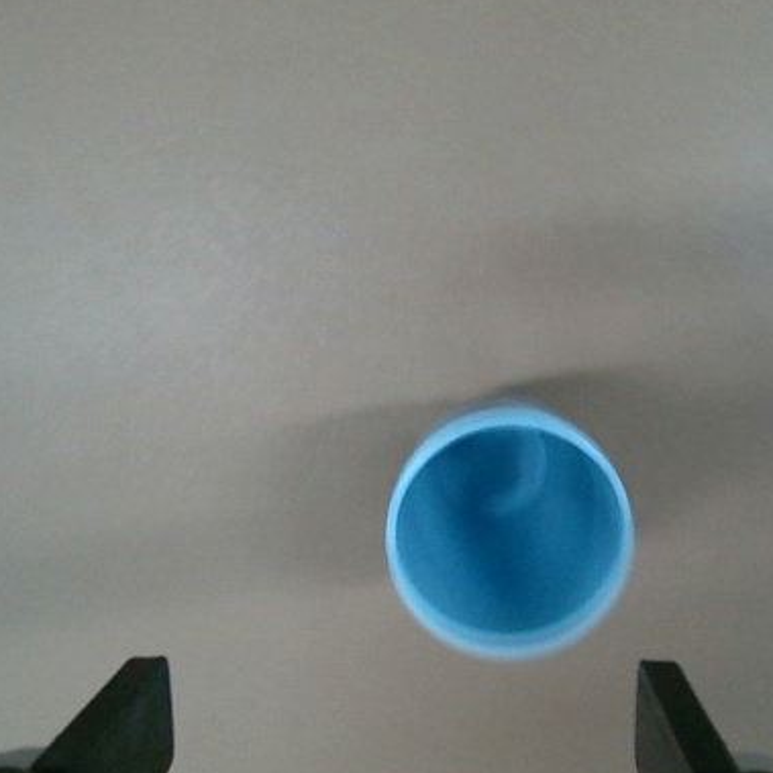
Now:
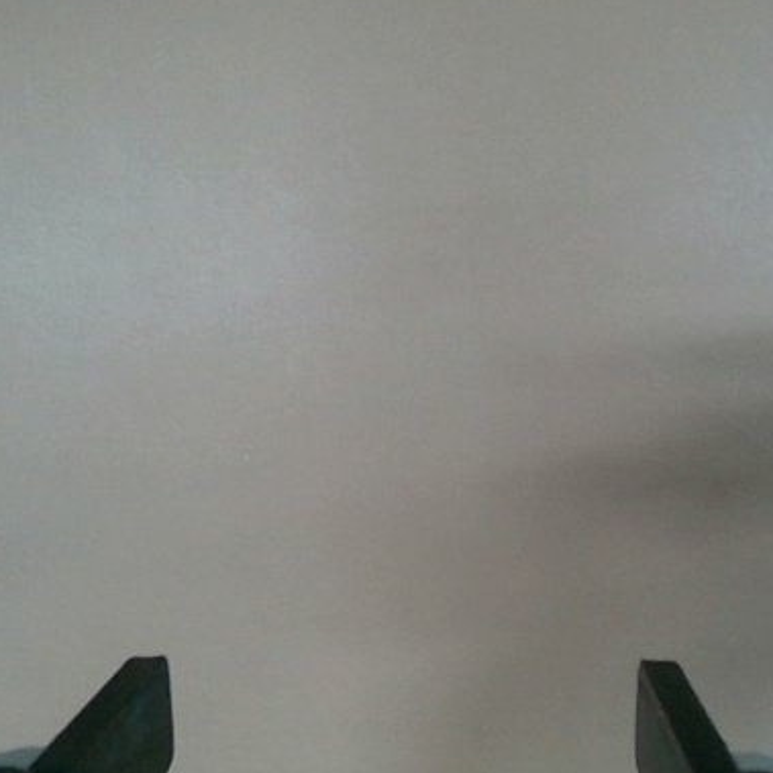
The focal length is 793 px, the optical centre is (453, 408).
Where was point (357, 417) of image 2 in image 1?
[387, 718]
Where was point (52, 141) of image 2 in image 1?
out of view
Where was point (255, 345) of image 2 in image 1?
[205, 618]
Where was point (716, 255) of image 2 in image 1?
out of view
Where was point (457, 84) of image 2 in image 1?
[520, 148]
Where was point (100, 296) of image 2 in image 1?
out of view
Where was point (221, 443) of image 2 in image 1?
out of view
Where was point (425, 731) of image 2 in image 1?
out of view
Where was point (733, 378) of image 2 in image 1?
out of view
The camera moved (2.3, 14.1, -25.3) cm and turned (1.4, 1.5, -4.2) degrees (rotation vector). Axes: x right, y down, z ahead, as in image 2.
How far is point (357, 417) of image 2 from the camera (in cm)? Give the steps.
In image 1: (387, 718)
Lens distortion: small
Without the rotation = (387, 718) rotated by (-1.4, -1.5, 4.2) degrees = (342, 735)
Shift in y = 735 − 417 = 318 px
Pixels from centre = 735 − 408 = 327 px
Depth = (focal length × move down − pixels from centre × move ahead) ÷ shift = (793 × 14.1 − 327 × (-25.3)) ÷ 318 = (11181.3 − (-8273.1)) ÷ 318 = 19454.4 ÷ 318 = 61.2 cm
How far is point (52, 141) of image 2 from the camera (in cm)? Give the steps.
In image 1: out of view, so can't triangulate
Depth by eye ≈ 57.4 cm
